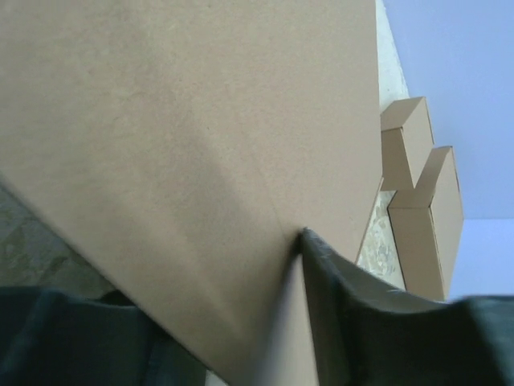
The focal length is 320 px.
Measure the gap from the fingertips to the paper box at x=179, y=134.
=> Roughly 8.1 cm.
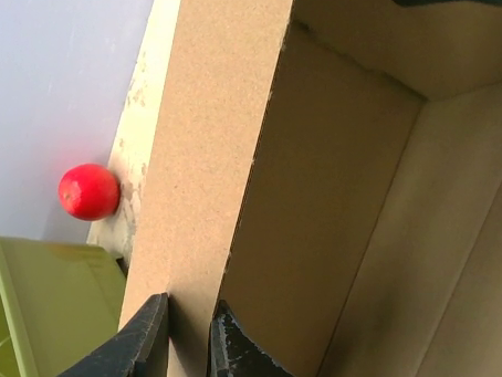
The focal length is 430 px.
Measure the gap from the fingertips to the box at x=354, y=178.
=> Roughly 15.1 cm.
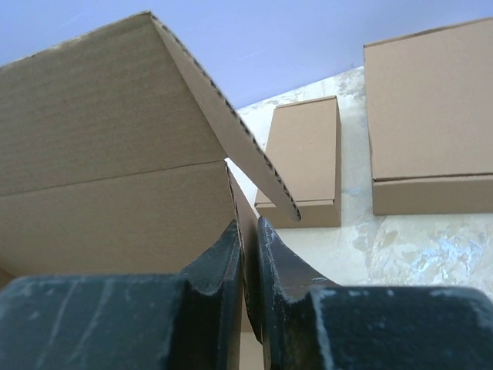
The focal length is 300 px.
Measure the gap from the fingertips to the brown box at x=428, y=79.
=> Roughly 33.6 cm.
